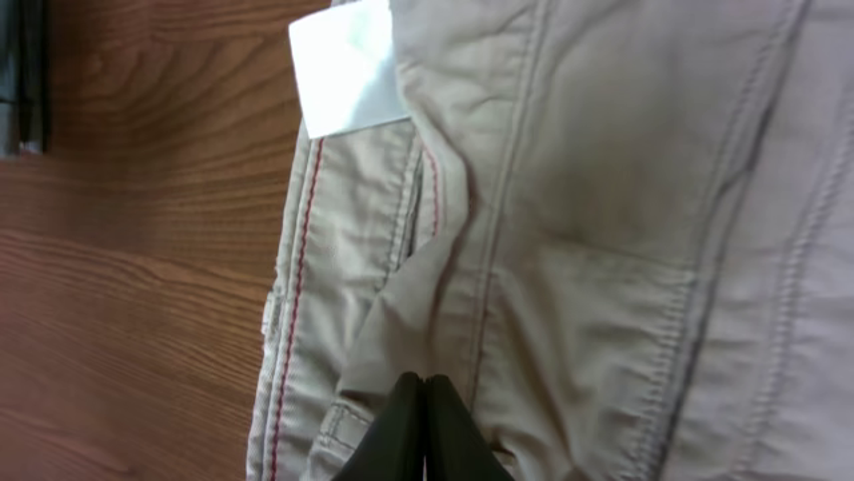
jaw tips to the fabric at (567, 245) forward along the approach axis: 74 millimeters
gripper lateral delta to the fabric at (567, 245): right 53 millimeters
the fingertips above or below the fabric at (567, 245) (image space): below
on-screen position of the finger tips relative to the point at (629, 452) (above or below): above
